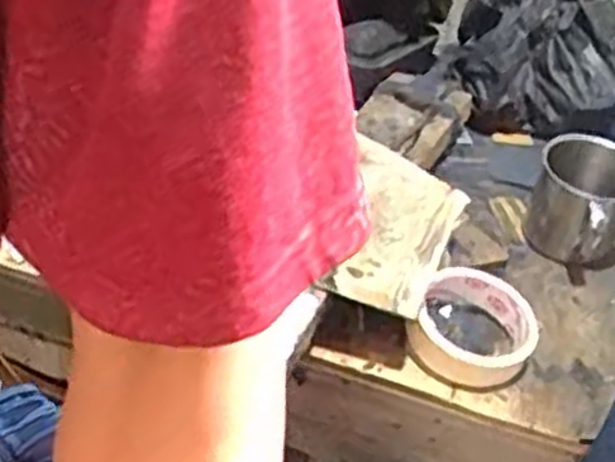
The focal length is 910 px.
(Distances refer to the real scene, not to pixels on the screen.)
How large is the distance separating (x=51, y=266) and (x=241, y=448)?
8.7cm

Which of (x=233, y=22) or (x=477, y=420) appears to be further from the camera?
(x=477, y=420)

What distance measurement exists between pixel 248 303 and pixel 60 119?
0.074m

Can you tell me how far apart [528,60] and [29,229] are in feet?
2.168

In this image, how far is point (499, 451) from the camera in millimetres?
628

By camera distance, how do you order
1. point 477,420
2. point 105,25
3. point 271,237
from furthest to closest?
point 477,420, point 271,237, point 105,25

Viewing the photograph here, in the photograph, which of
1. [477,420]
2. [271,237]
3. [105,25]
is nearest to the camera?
[105,25]

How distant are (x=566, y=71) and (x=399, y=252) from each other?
0.331 meters

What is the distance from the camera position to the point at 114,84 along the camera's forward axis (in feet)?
0.809

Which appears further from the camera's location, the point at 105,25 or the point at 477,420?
the point at 477,420

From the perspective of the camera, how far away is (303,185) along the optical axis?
11.46 inches

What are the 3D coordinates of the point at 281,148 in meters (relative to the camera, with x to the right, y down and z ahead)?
(-0.007, -0.023, 0.273)

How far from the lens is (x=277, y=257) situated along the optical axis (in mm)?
282

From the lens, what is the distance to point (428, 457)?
667 mm

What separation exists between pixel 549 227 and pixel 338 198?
48.4cm

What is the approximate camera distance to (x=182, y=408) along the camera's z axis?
299 millimetres

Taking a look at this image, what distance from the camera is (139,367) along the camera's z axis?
1.028 feet

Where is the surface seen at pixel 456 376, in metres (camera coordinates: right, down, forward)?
(0.101, 0.100, 0.610)

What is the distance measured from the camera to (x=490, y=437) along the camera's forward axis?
24.51 inches

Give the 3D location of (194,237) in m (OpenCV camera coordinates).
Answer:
(-0.033, 0.003, 0.267)

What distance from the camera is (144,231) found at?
0.270m

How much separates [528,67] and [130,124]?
0.682 m
